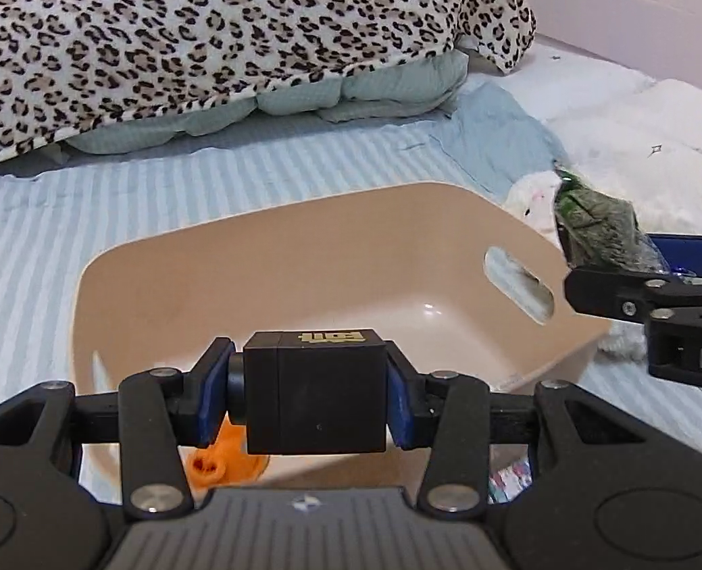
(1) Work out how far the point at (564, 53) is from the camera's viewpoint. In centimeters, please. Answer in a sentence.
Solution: The distance from the camera to the point at (564, 53) is 89.5 cm.
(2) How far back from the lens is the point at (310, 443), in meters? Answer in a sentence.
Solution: Along the camera's viewing axis, the point at (310, 443) is 0.114 m out.
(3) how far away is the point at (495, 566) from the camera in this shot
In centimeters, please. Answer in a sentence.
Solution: The point at (495, 566) lies at roughly 5.1 cm from the camera.
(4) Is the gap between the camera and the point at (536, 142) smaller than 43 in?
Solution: yep
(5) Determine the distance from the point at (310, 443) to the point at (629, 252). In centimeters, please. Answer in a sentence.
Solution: The vector from the point at (310, 443) to the point at (629, 252) has a length of 14.2 cm.
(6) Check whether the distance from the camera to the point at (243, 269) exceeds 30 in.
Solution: nope
